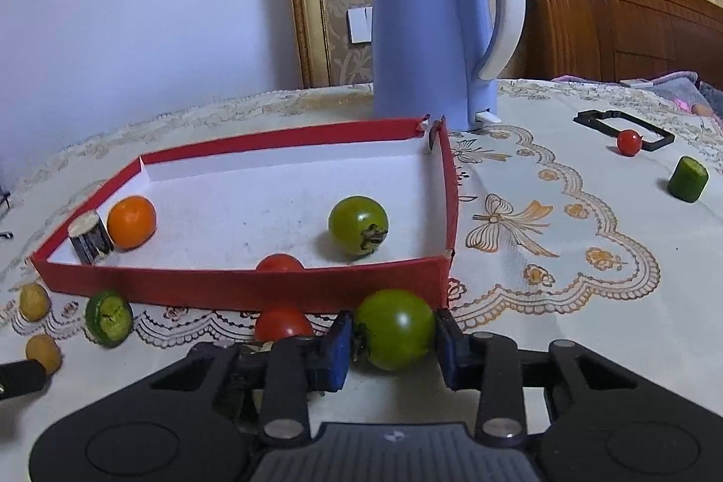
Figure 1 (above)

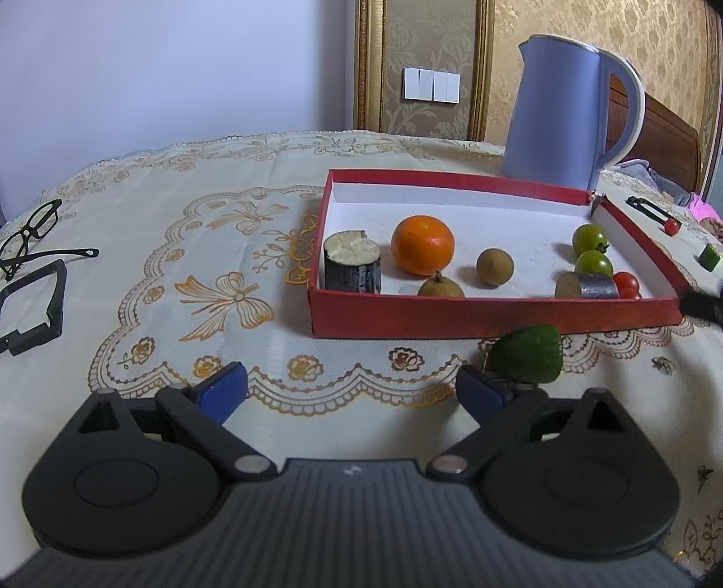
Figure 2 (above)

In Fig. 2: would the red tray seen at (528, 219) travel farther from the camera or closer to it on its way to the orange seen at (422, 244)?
closer
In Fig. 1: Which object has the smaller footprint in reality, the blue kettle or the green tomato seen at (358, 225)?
green tomato
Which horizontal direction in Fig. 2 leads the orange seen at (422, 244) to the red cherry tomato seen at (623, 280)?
right
